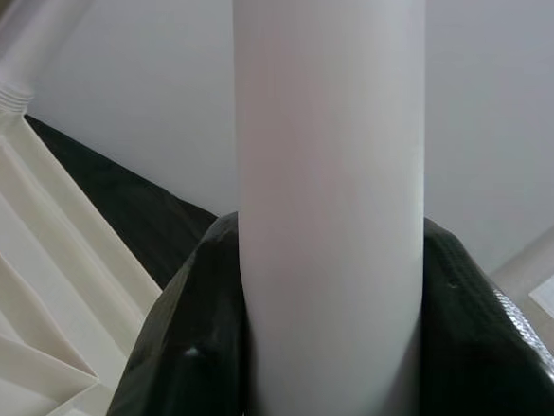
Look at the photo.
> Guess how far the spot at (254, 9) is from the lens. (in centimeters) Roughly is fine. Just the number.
6
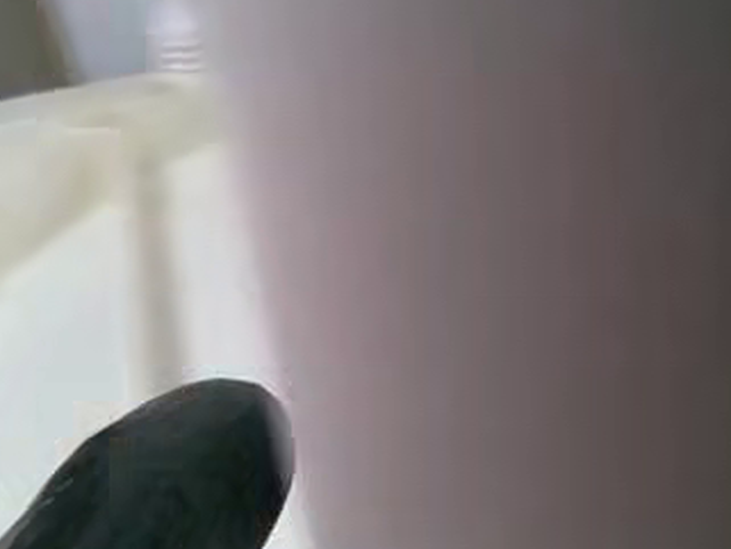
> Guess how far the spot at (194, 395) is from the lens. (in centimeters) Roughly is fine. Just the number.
10
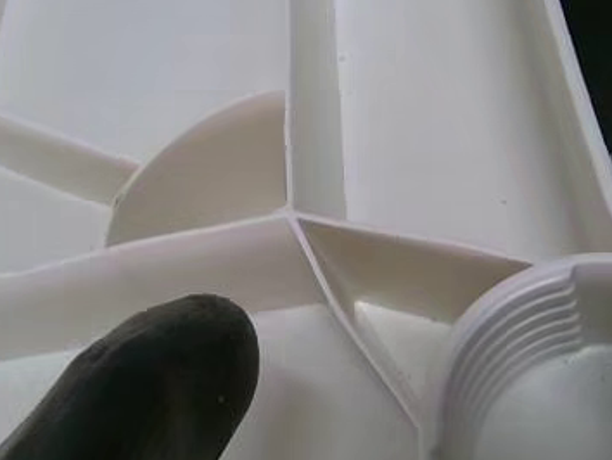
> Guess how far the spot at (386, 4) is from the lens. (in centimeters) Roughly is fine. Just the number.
17
